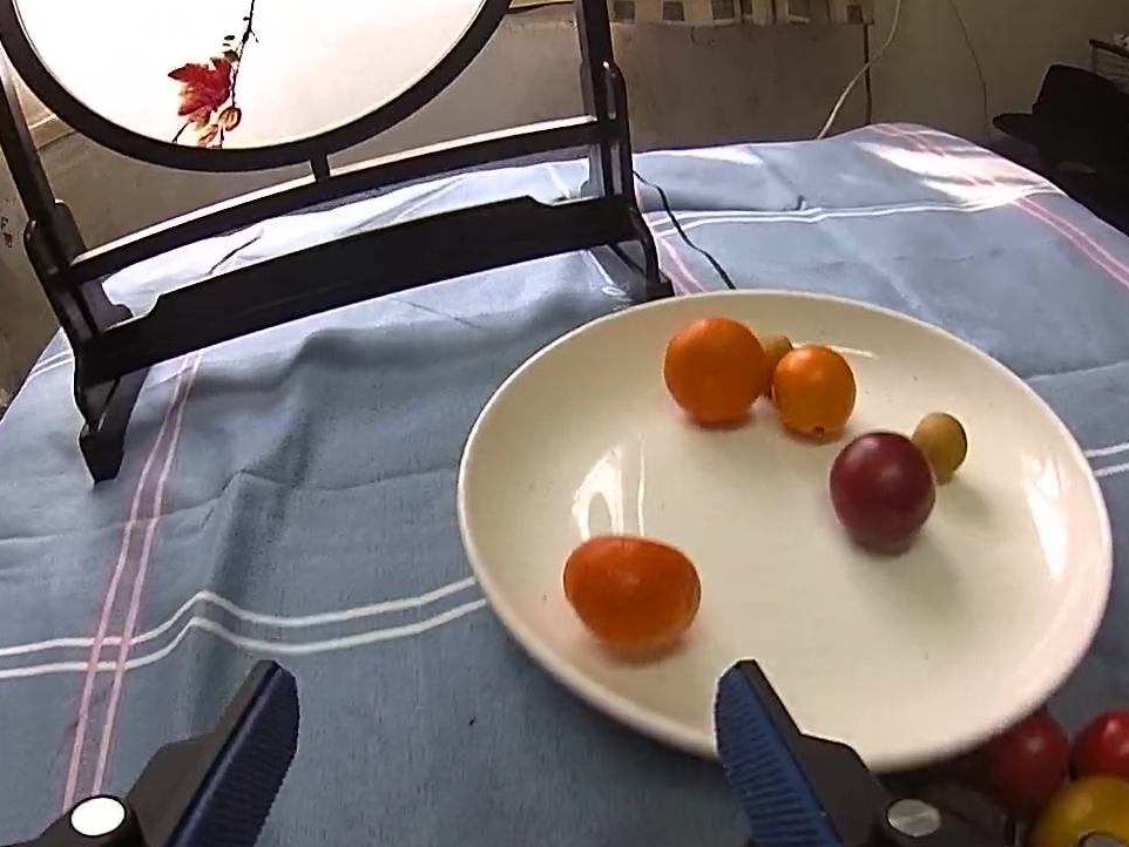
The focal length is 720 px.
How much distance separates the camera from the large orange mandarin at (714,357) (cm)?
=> 30.1 cm
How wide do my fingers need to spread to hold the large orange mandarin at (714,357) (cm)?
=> 4.6 cm
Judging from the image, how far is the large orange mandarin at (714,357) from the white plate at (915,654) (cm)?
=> 15.3 cm
